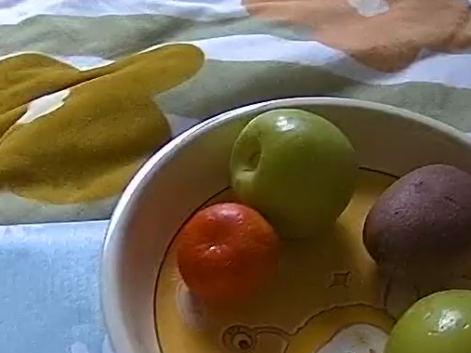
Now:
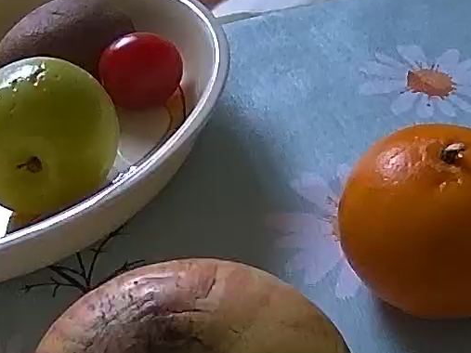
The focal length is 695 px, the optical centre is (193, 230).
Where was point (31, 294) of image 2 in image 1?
out of view
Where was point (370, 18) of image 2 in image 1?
out of view
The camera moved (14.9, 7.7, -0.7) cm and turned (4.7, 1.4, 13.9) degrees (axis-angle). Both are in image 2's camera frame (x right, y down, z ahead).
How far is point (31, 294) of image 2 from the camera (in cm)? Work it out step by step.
Match in image 1: out of view, so can't triangulate
Estimated depth: about 22.3 cm
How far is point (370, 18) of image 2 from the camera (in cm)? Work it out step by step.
Match in image 1: out of view, so can't triangulate
Estimated depth: about 33.1 cm
